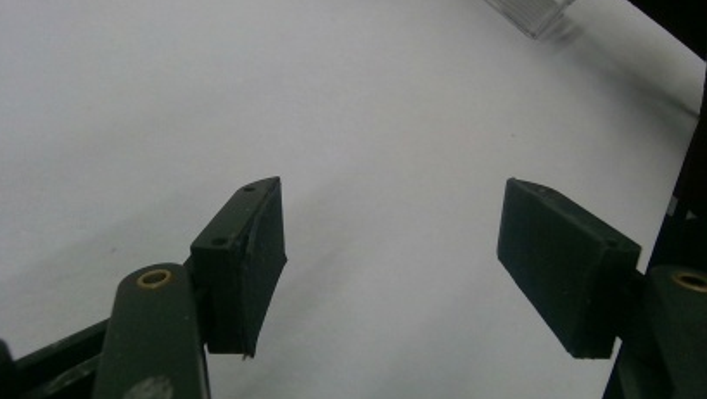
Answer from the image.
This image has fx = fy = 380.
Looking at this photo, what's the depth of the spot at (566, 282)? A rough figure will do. about 0.08 meters
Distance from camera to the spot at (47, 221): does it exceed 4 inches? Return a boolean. true
